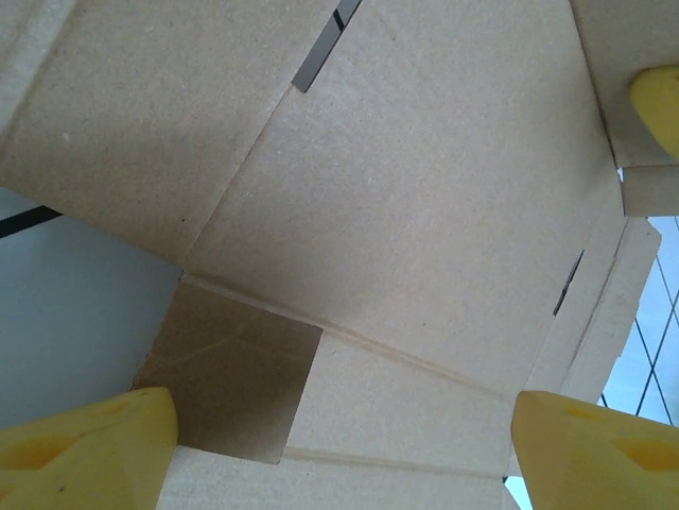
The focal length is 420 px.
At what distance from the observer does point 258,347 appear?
0.101m

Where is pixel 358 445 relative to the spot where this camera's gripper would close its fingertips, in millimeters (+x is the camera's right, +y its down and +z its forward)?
(6, 35, 59)

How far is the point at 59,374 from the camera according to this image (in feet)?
0.347

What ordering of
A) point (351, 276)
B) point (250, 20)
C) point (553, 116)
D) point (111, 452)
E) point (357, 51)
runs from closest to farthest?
point (111, 452)
point (250, 20)
point (357, 51)
point (351, 276)
point (553, 116)

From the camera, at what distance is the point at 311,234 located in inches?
4.95

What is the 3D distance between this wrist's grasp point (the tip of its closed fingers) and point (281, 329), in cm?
2.5

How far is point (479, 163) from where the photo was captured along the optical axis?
0.537ft

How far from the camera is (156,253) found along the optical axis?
10.0cm

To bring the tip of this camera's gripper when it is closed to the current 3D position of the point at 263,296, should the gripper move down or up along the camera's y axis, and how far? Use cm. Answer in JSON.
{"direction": "up", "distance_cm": 2.3}

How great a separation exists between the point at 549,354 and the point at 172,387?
21.7cm

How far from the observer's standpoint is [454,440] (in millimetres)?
189

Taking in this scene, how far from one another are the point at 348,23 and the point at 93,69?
0.225 feet

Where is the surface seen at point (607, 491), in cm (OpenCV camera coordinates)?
(4.1, 3.6, 6.4)

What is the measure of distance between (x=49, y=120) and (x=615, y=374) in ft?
1.200

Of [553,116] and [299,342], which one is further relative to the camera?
[553,116]

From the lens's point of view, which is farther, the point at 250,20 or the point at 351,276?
the point at 351,276

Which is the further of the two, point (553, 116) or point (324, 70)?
point (553, 116)

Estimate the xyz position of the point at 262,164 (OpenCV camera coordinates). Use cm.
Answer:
(-2.0, -2.4, 11.0)

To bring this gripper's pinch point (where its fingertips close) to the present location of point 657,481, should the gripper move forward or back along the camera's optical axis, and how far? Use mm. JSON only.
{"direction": "back", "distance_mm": 35}

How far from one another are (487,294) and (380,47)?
116 millimetres

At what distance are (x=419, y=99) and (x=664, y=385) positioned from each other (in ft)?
1.277

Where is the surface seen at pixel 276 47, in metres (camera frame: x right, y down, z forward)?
(-0.016, -0.053, 0.106)

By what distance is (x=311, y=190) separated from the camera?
0.122m

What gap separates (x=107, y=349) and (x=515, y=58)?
0.170 meters

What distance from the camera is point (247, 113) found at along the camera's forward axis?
10.5 centimetres

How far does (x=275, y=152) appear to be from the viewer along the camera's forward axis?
0.367ft

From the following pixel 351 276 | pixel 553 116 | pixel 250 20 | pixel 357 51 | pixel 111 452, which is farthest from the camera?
pixel 553 116
